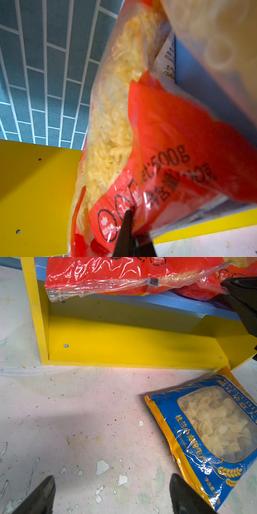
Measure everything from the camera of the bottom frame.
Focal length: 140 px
* **fingertips → the blue-yellow bag seen at 218,435:** 0.233 m
